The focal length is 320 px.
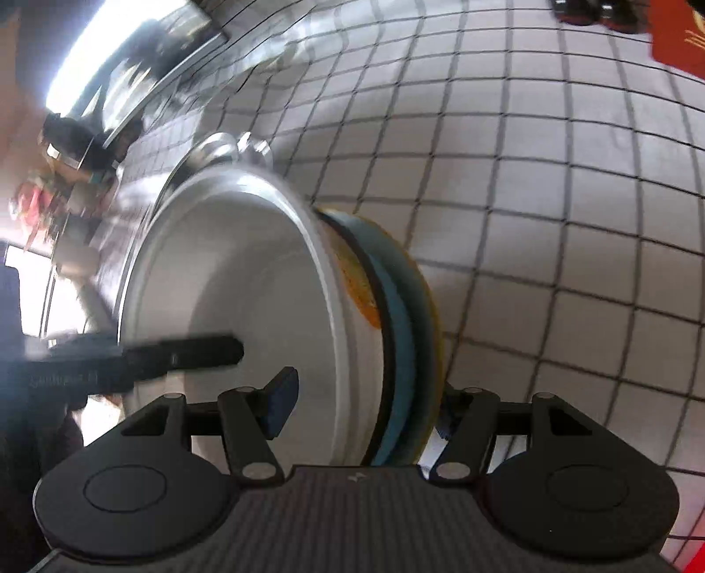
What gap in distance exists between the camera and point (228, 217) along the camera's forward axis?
0.13 meters

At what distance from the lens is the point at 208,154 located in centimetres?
29.1

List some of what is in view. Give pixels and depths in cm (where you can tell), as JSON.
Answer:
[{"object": "yellow plate", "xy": [434, 334]}, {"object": "white bowl", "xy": [247, 300], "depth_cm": 15.3}]

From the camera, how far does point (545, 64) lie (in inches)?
6.91

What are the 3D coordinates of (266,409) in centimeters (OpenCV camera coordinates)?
(-2.5, 3.3, 8.8)

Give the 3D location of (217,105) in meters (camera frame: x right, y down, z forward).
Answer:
(-0.178, -0.247, 0.348)

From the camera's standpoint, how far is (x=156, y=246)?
14.0 centimetres

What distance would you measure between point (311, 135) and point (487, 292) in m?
0.22

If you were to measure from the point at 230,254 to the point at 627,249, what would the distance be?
0.684 ft

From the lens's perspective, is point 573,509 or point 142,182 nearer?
point 573,509

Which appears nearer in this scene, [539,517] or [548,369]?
[539,517]

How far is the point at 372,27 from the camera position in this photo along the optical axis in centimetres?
28.1

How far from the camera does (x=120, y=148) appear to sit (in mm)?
761

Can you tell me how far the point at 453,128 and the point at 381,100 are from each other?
0.08 meters

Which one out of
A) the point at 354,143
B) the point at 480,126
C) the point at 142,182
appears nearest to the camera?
the point at 480,126

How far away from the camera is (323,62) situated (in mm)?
318

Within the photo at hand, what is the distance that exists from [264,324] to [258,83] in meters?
0.36

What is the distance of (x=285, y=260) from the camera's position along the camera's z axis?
14.0 centimetres
